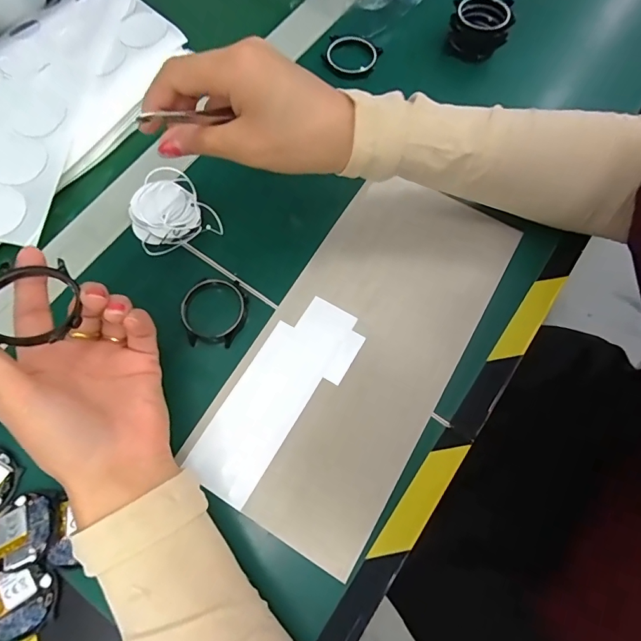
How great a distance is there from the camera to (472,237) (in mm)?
331

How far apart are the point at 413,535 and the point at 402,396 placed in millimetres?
117

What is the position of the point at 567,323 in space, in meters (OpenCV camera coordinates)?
(0.335, 0.005, 0.568)

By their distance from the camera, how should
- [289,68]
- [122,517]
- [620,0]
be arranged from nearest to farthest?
1. [122,517]
2. [289,68]
3. [620,0]

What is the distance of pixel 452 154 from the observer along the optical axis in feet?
0.796

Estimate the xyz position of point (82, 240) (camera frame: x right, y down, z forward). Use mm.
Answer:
(-185, -62, 325)

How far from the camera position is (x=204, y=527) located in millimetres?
223

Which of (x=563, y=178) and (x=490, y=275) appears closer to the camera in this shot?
(x=563, y=178)

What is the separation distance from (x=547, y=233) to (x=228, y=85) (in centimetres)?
24.8

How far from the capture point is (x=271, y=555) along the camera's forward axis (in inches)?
9.65

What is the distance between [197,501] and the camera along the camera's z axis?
229 millimetres

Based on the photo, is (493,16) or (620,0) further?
(620,0)

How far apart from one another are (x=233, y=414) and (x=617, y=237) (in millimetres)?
298

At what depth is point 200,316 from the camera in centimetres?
30.0

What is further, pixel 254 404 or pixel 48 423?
pixel 254 404

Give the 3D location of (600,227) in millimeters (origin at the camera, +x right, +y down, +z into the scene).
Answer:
(198, -66, 296)

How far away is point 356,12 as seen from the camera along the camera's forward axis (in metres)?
0.387

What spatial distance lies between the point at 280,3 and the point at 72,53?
0.235m

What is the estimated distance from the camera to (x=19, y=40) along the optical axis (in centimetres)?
37.4

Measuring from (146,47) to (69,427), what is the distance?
0.342 metres

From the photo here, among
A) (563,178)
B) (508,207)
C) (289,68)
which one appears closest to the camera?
(289,68)

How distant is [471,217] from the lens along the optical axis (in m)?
0.331
